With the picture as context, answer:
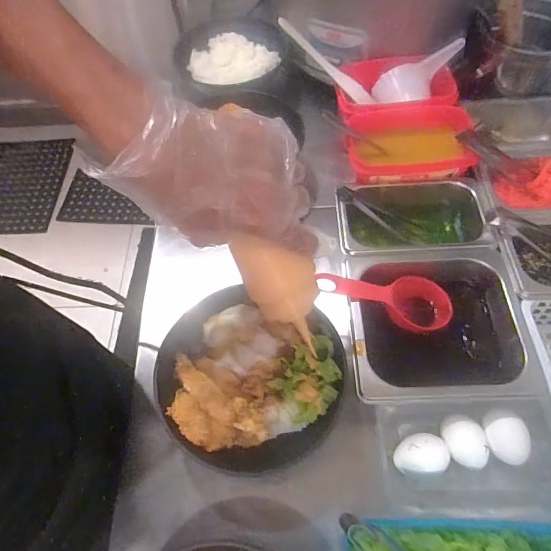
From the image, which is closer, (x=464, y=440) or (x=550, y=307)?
(x=464, y=440)

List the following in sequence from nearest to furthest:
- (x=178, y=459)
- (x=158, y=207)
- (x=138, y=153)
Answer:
(x=138, y=153) → (x=158, y=207) → (x=178, y=459)

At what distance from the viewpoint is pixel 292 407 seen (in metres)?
0.390

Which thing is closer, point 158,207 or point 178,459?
point 158,207

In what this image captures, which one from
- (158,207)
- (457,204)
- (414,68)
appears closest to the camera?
(158,207)

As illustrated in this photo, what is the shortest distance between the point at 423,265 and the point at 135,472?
14.83 inches

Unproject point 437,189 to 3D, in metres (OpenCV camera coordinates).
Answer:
(0.204, -0.108, 0.516)

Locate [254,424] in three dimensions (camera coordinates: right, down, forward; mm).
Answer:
(-20, 143, 392)

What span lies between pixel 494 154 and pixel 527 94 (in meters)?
0.133

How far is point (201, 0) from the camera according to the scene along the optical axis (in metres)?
1.270

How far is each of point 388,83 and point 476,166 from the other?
188 millimetres

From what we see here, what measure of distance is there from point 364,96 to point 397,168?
167mm

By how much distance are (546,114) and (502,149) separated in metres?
0.136

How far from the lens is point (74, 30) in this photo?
269 mm

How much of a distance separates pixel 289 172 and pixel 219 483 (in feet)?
1.061

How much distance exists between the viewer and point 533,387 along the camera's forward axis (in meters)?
0.379

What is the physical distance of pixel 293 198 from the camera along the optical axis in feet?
0.988

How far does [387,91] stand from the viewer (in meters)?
0.602

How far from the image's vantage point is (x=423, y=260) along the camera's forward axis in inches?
17.90

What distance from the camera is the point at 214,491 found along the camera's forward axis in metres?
0.415

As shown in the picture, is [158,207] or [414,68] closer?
[158,207]

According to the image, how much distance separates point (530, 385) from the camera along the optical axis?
380 mm

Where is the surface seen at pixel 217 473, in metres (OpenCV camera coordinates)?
(-0.061, 0.207, 0.427)
